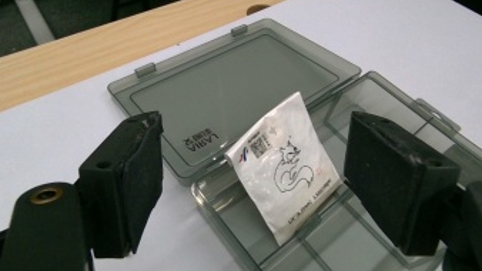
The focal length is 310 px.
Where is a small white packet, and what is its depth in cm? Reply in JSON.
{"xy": [285, 167], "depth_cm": 21.9}
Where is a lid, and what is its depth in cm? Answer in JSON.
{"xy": [240, 91], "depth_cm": 29.4}
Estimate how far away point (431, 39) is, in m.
0.39
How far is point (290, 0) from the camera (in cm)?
40.2
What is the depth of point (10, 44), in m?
1.19
